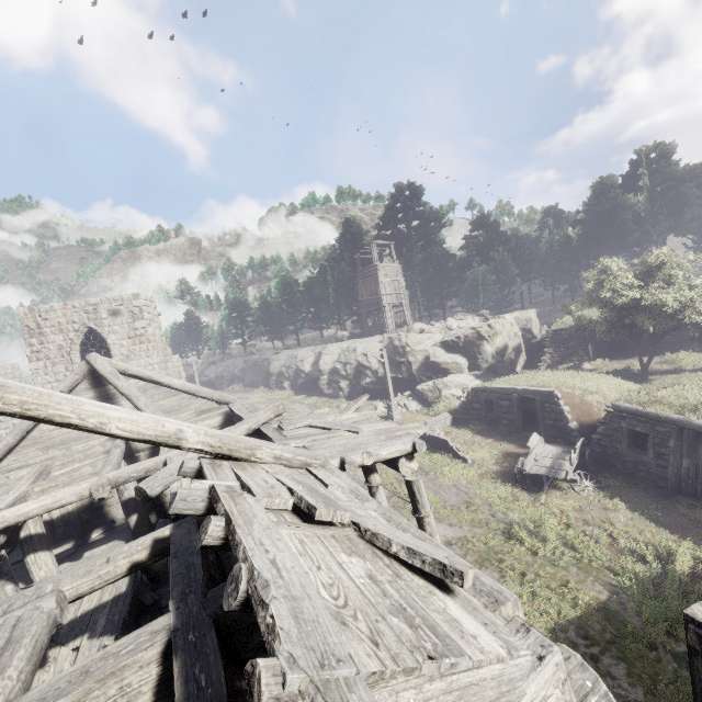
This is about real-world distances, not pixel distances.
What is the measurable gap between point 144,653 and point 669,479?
16170mm

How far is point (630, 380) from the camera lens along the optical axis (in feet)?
69.1

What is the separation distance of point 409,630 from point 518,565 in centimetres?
977

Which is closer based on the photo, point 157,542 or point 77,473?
point 157,542

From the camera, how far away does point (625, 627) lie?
807 cm

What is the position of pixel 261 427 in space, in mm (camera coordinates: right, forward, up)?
(-2619, 10281, -2233)

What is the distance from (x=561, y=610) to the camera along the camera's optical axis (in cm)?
850

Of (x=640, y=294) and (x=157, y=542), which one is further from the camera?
(x=640, y=294)

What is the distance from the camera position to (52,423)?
475 centimetres

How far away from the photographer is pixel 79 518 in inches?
492

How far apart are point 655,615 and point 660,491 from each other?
636cm

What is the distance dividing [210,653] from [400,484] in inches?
504

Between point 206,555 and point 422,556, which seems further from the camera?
point 206,555

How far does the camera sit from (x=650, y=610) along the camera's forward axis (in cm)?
795

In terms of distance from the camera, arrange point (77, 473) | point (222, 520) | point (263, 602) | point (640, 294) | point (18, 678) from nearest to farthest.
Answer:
1. point (263, 602)
2. point (222, 520)
3. point (18, 678)
4. point (77, 473)
5. point (640, 294)

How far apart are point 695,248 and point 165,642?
72.3 m

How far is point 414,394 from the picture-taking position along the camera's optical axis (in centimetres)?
2636

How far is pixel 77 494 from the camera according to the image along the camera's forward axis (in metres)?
8.62

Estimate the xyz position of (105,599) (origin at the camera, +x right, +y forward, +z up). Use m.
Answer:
(-5.27, 7.55, -5.34)

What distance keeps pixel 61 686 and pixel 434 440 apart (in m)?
16.6

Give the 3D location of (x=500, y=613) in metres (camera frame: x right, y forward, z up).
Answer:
(1.32, 3.10, -2.32)

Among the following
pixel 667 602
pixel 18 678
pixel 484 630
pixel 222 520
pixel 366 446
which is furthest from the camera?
pixel 667 602

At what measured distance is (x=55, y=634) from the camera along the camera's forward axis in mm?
7133
